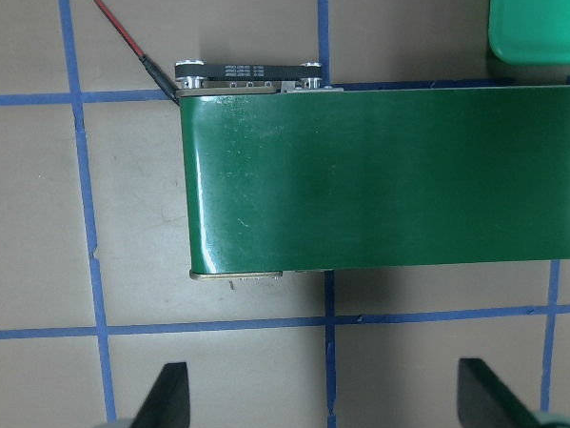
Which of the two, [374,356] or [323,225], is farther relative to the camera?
[374,356]

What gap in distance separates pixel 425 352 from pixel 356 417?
108 mm

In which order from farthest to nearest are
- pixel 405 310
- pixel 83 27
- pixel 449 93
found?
pixel 405 310 > pixel 83 27 > pixel 449 93

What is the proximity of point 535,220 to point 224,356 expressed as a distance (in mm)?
335

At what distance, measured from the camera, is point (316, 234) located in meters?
0.379

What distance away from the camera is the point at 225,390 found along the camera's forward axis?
487 mm

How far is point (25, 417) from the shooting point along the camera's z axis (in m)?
0.487

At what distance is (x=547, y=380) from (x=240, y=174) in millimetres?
419

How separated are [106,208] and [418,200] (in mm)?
301

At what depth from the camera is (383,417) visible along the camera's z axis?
49.9 centimetres

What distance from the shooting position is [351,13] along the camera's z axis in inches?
16.29

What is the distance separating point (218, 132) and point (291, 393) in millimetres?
302

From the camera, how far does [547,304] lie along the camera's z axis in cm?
47.6

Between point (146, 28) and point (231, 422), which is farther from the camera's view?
point (231, 422)

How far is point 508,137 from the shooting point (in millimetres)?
371

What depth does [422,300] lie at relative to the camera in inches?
18.56

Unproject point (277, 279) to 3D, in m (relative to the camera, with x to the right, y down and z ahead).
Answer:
(-0.008, 0.069, 0.463)

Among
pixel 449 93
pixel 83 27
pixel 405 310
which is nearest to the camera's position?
pixel 449 93

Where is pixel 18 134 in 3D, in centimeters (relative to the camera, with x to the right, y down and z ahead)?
(-25.9, -7.7, 42.6)

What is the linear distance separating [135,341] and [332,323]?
21.2 cm

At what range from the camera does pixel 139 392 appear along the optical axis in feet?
1.590

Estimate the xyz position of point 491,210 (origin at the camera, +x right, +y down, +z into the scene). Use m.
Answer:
(0.179, -0.003, 0.381)

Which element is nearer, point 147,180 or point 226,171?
point 226,171
